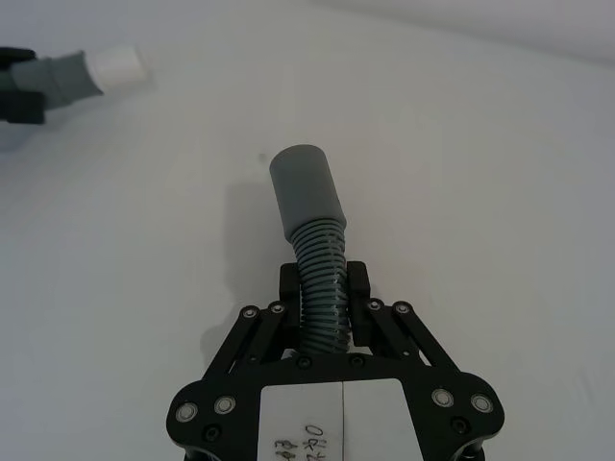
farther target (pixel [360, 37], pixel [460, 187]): Pixel [360, 37]
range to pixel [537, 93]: 231 mm
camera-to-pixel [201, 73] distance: 235 mm
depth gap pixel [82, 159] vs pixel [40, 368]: 47 mm
